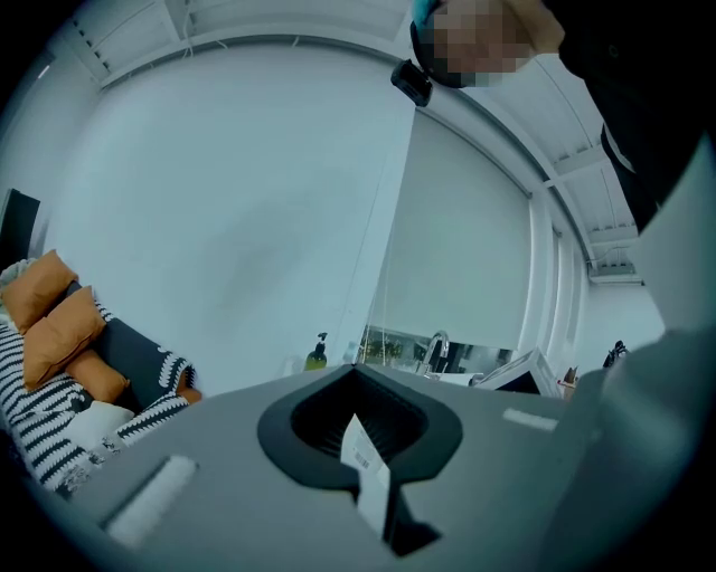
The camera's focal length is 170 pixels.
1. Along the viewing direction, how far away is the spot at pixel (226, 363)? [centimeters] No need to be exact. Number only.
50
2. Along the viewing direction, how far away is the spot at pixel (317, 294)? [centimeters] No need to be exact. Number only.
57
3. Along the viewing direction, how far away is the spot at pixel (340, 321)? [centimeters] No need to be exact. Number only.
59
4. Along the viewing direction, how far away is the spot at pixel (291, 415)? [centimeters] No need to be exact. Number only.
5
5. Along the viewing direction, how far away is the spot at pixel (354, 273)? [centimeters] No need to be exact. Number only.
60
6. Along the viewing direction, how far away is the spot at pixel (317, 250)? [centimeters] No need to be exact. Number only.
57
